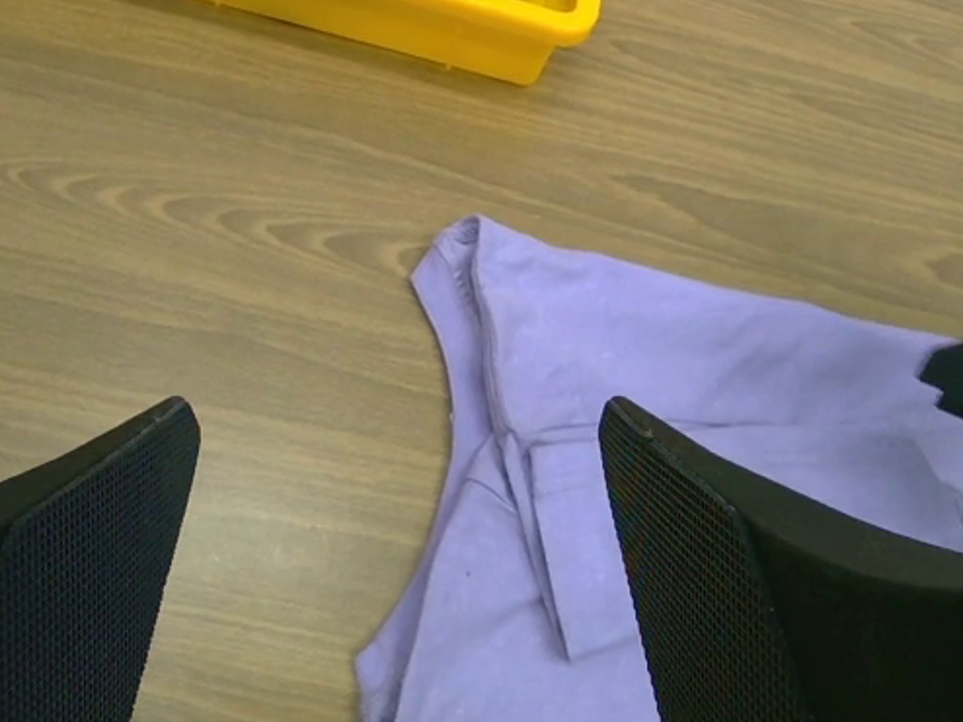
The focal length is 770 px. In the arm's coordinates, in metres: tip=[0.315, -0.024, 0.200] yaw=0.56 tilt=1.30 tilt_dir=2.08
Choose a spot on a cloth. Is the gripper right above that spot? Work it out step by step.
Cloth: pixel (505, 658)
Going straight down, the gripper lands at: (328, 546)
Error right in the image ≈ 0.071 m
Error up in the image ≈ -0.042 m
Image right, in the arm's axes = (cos(yaw), sin(yaw)) = (cos(0.56), sin(0.56)) = (0.847, 0.531)
Image up, in the arm's axes = (-sin(yaw), cos(yaw)) = (-0.531, 0.847)
Move = error right · image right + error up · image up = 0.071 · (0.847, 0.531) + (-0.042) · (-0.531, 0.847) = (0.082, 0.002) m
Goal = tip + move = (0.315, -0.024) + (0.082, 0.002) = (0.397, -0.022) m
Distance to move = √(0.082² + 0.002²) = 0.082 m
Lined up (within 0.02 m)? 0.082 ≥ 0.02, so no
